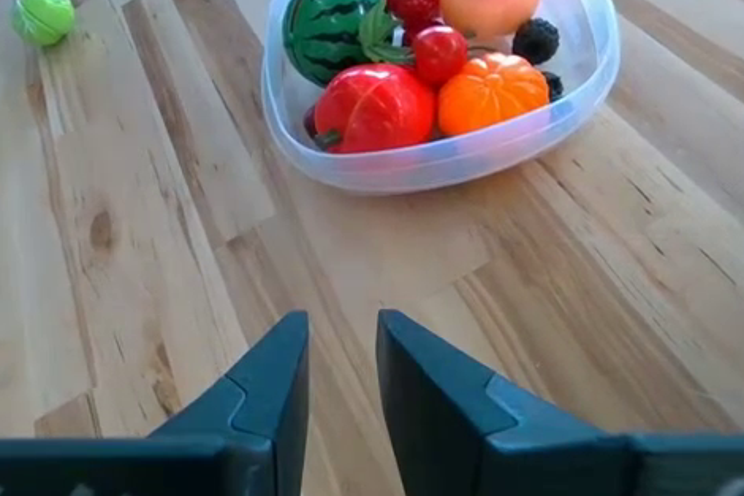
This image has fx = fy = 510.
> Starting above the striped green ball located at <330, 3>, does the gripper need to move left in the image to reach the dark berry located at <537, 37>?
No.
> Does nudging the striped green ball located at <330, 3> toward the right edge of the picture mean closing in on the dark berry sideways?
Yes.
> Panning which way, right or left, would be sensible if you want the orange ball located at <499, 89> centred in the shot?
Right.
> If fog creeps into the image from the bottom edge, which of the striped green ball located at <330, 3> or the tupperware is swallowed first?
The tupperware.
